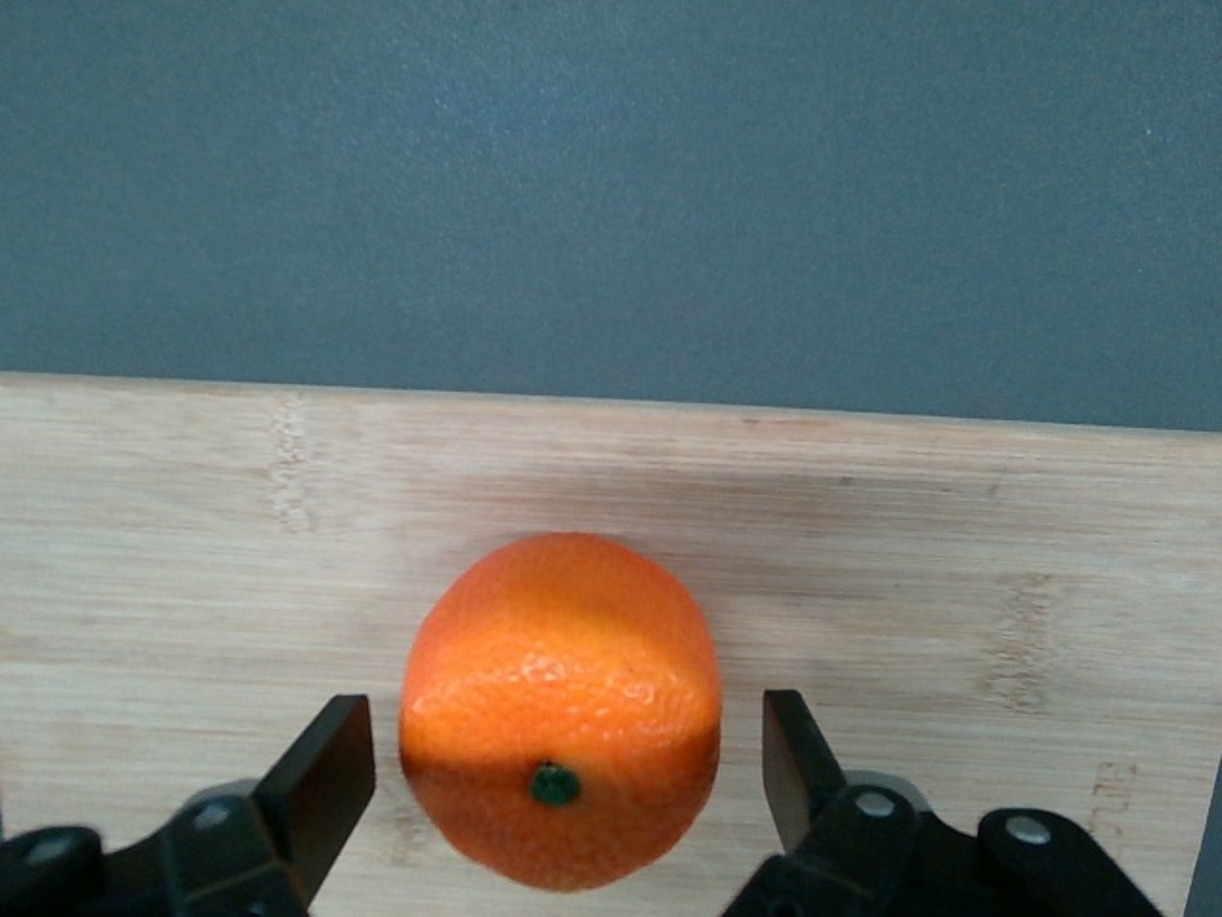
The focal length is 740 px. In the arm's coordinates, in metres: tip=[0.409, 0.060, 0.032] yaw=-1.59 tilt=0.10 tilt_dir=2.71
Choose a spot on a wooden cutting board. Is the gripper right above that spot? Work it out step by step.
Wooden cutting board: pixel (986, 600)
Spot straight below the gripper: (570, 746)
Offset right in the image ≈ 0.101 m
Offset up in the image ≈ 0.024 m
Image right, in the arm's axes = (cos(yaw), sin(yaw)) = (cos(-1.59), sin(-1.59)) = (-0.019, -1.000)
Image up, in the arm's axes = (-sin(yaw), cos(yaw)) = (1.000, -0.019)
Move = offset right * image right + offset up * image up = 0.101 * (-0.019, -1.000) + 0.024 * (1.000, -0.019) = (0.022, -0.101) m
New position = tip + move = (0.409, 0.060) + (0.022, -0.101) = (0.431, -0.041) m
Length of the move = sqrt(0.022^2 + (-0.101)^2) = 0.103 m
Lined up (within 0.02 m)? 0.103 >= 0.02, so no
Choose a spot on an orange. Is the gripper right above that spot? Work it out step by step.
Orange: pixel (562, 707)
Spot straight below the gripper: (570, 746)
Offset right in the image ≈ 0.003 m
Offset up in the image ≈ 0.025 m
Image right, in the arm's axes = (cos(yaw), sin(yaw)) = (cos(-1.59), sin(-1.59)) = (-0.019, -1.000)
Image up, in the arm's axes = (-sin(yaw), cos(yaw)) = (1.000, -0.019)
Move = offset right * image right + offset up * image up = 0.003 * (-0.019, -1.000) + 0.025 * (1.000, -0.019) = (0.025, -0.003) m
New position = tip + move = (0.409, 0.060) + (0.025, -0.003) = (0.434, 0.057) m
Length of the move = sqrt(0.025^2 + (-0.003)^2) = 0.025 m
Lined up (within 0.02 m)? 0.025 >= 0.02, so no
